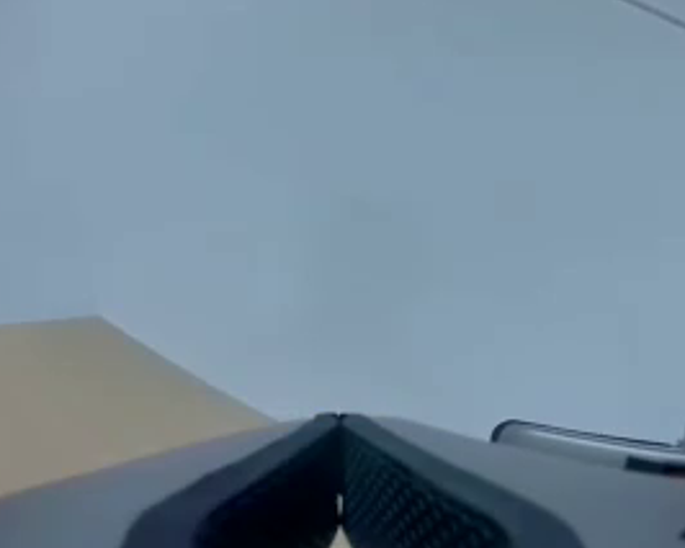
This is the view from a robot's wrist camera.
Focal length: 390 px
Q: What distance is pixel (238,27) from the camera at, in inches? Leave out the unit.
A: 37.5
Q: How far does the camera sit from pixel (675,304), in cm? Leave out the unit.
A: 78.2
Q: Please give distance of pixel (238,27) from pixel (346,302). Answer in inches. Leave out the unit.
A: 32.7
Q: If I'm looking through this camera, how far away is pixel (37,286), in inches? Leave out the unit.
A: 41.7
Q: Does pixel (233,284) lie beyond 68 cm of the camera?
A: yes
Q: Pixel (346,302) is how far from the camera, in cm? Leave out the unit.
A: 90.4
